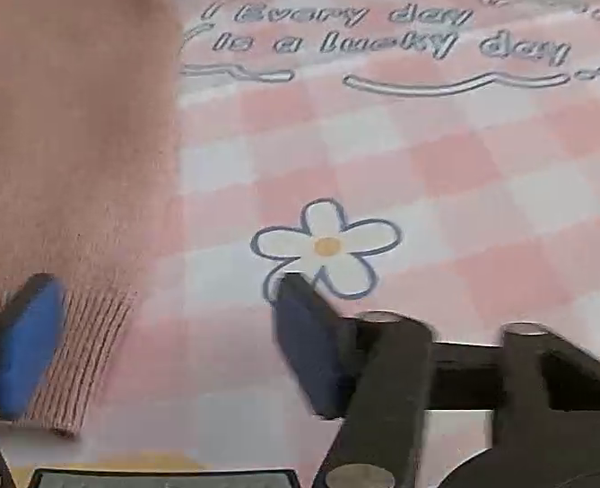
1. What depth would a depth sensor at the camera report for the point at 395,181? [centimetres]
About 21.7cm
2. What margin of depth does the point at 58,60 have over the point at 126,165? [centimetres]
About 6.3cm
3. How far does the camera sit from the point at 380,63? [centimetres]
About 26.5cm
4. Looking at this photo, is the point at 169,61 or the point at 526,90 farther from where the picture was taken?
The point at 169,61
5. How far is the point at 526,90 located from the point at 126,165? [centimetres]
About 15.0cm
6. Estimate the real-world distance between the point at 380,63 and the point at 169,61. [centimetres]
About 9.2cm
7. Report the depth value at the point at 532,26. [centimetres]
About 26.8cm
